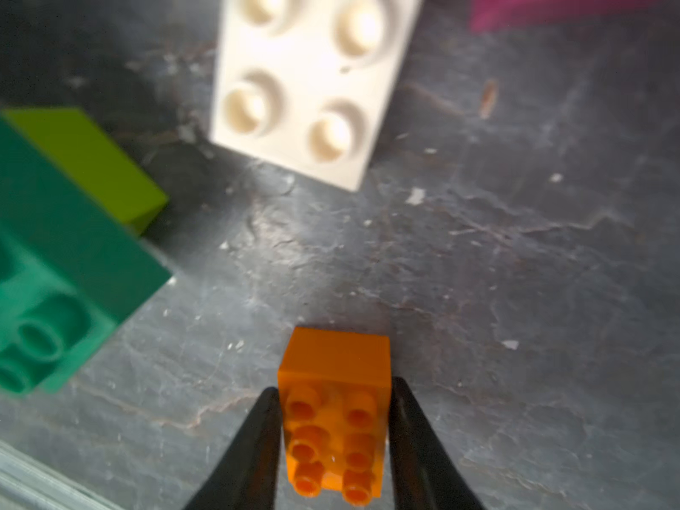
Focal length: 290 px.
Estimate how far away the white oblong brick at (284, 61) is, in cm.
5.4
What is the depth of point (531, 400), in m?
0.093
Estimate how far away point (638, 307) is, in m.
0.076
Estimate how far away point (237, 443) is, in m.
0.074
